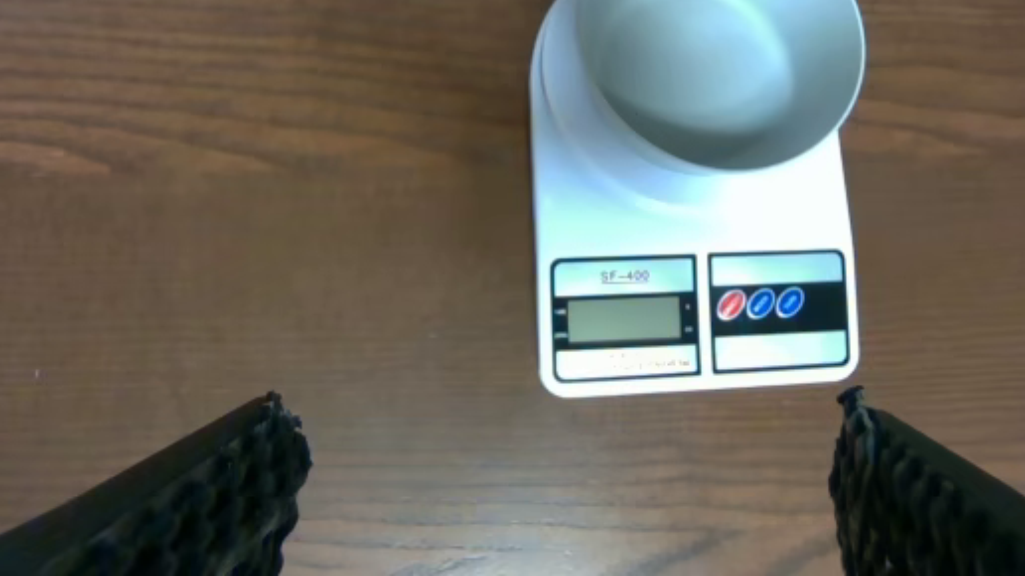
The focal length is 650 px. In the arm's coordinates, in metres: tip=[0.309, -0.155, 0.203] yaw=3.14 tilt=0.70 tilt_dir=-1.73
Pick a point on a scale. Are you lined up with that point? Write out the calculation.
Scale: at (698, 255)
Where the gripper would land if it went straight down: (514, 399)
Error right in the picture ≈ 0.082 m
Error up in the picture ≈ 0.065 m
Picture right, in the arm's axes = (cos(yaw), sin(yaw)) = (cos(3.14), sin(3.14)) = (-1.000, 0.002)
Picture up, in the arm's axes = (-sin(yaw), cos(yaw)) = (-0.002, -1.000)
Move = error right × picture right + error up × picture up = 0.082 × (-1.000, 0.002) + 0.065 × (-0.002, -1.000) = (-0.082, -0.065) m
Goal = tip + move = (0.309, -0.155) + (-0.082, -0.065) = (0.227, -0.220) m
Length of the move = √((-0.082)² + (-0.065)²) = 0.105 m
Lined up (within 0.02 m)? 0.105 ≥ 0.02, so no
